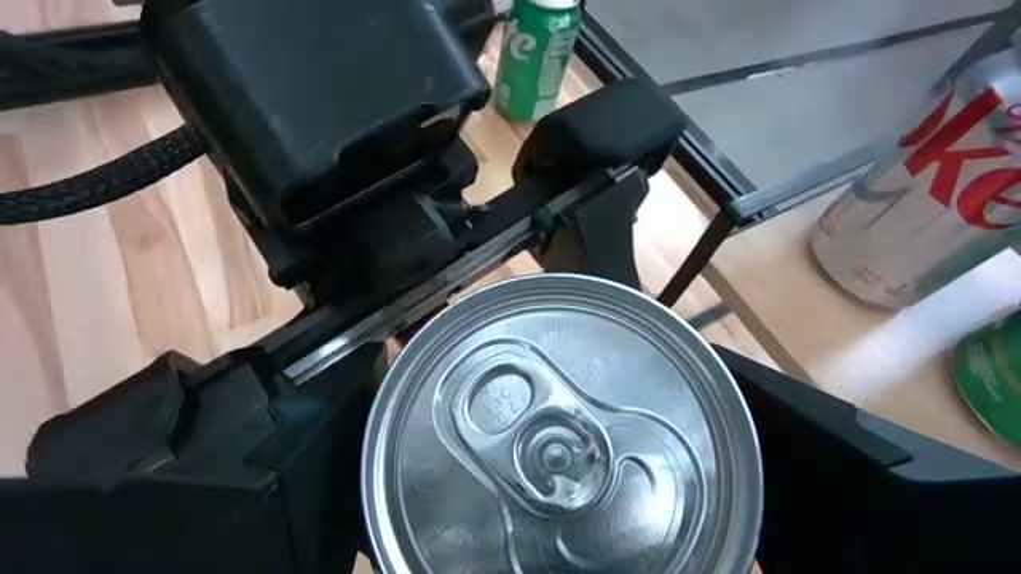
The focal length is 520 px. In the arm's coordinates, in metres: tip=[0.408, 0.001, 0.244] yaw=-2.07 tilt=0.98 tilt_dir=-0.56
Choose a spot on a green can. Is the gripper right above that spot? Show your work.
Green can: at (544, 23)
Spot straight below the gripper: (558, 369)
Offset right in the image ≈ 0.030 m (measured parallel to the ground, though from here the point appears left of the landing spot)
Offset up in the image ≈ 0.378 m
Image right, in the arm's axes = (cos(yaw), sin(yaw)) = (cos(-2.07), sin(-2.07)) = (-0.479, -0.878)
Image up, in the arm's axes = (-sin(yaw), cos(yaw)) = (0.878, -0.479)
Move = offset right × image right + offset up × image up = 0.030 × (-0.479, -0.878) + 0.378 × (0.878, -0.479) = (0.318, -0.207) m
Goal = tip + move = (0.408, 0.001) + (0.318, -0.207) = (0.726, -0.206) m
Distance to move = √(0.318² + (-0.207)²) = 0.379 m
Lined up (within 0.02 m)? 0.379 ≥ 0.02, so no
